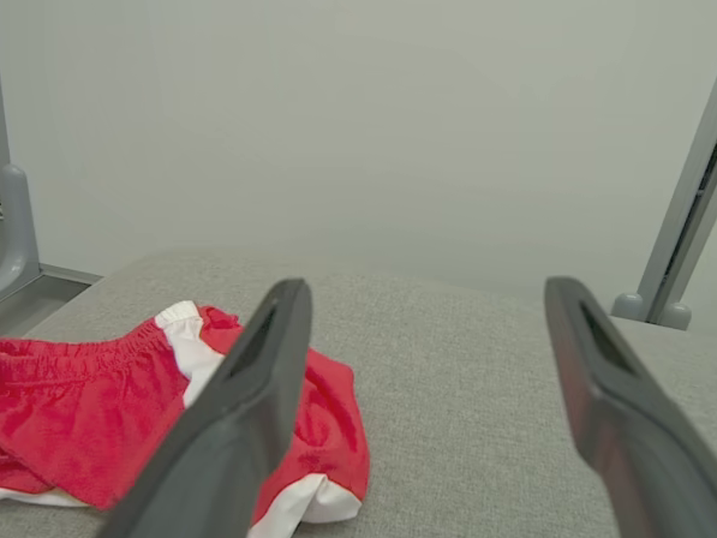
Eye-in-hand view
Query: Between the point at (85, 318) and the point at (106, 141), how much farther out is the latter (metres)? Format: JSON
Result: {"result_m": 0.476}
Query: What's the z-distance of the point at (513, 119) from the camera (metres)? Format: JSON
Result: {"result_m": 0.770}
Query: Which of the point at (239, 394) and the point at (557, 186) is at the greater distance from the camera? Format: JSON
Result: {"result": "point at (557, 186)"}
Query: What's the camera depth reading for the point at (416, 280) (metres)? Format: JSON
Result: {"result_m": 0.545}
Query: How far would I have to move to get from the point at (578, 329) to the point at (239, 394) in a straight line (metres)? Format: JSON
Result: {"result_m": 0.050}
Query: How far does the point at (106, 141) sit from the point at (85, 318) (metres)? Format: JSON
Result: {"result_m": 0.558}
